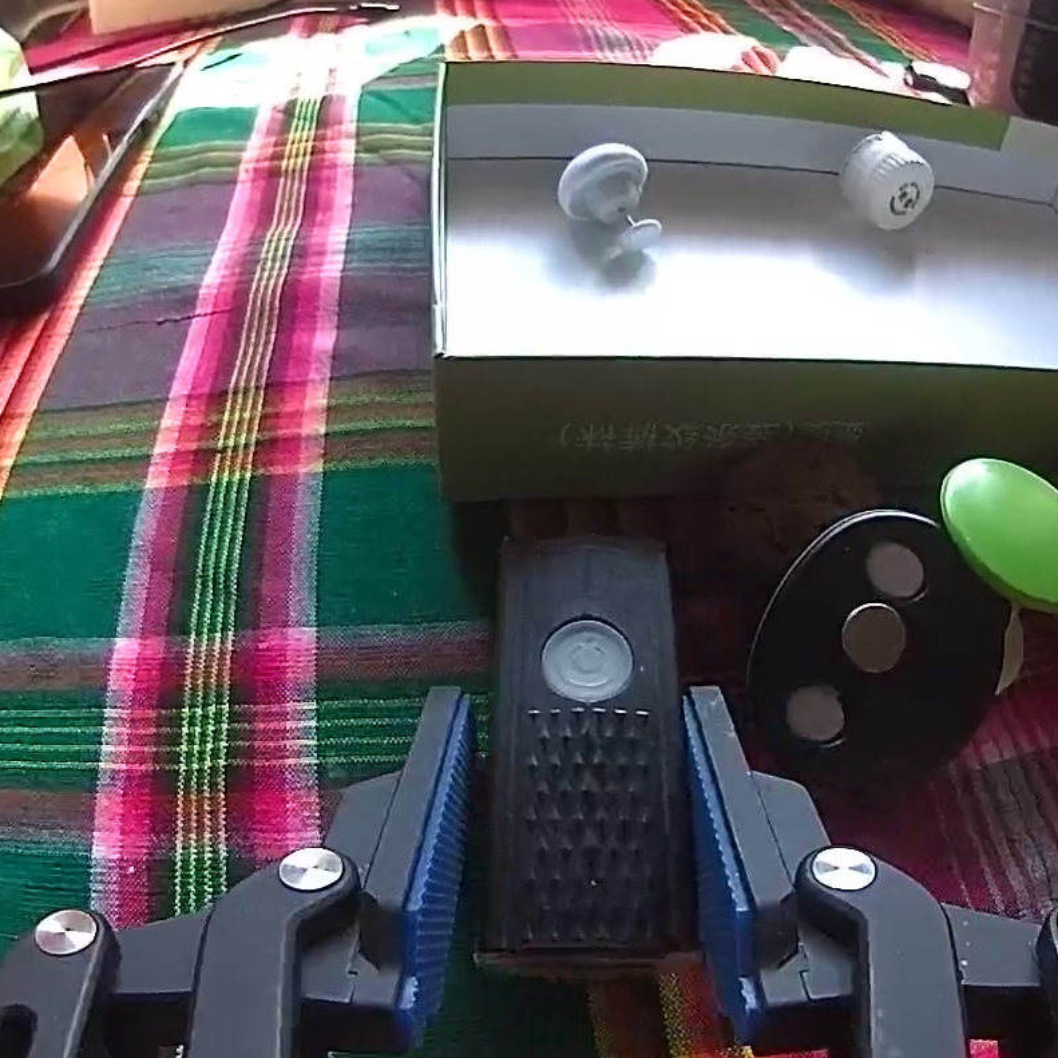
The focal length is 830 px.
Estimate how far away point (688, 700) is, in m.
0.114
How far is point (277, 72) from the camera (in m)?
0.297
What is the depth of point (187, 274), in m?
0.201
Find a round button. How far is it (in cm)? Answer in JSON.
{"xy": [590, 662], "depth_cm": 11.4}
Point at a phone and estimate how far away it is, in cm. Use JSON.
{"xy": [27, 221], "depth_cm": 20.6}
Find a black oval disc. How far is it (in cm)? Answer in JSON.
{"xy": [867, 649], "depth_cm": 11.6}
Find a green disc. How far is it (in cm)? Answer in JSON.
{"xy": [1022, 537], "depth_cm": 12.4}
